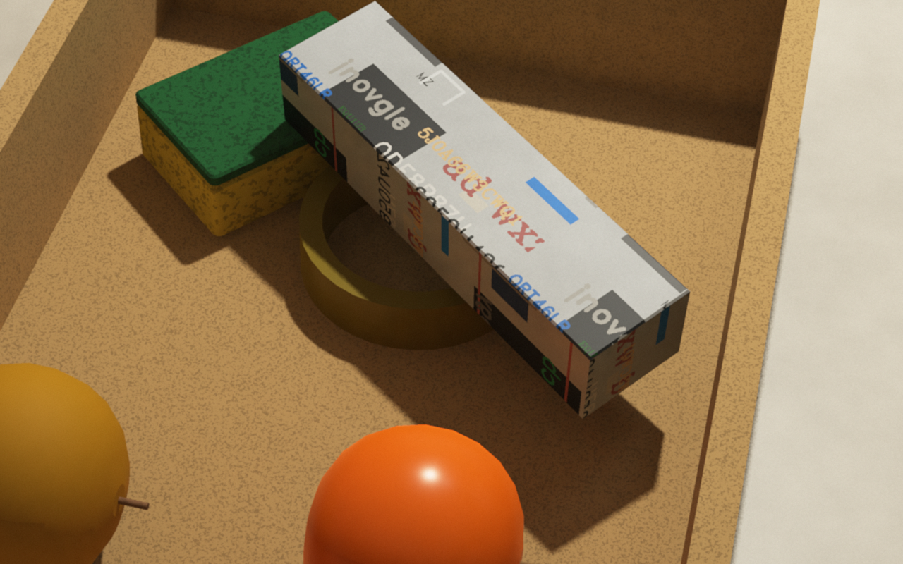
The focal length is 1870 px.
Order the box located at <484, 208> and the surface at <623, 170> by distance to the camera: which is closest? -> The box located at <484, 208> is nearer.
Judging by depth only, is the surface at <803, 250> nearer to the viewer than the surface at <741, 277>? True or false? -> False
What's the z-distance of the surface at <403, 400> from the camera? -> The camera is 0.713m from the surface at <403, 400>.
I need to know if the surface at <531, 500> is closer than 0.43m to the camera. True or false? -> False
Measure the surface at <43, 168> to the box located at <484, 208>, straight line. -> About 0.183m apart.
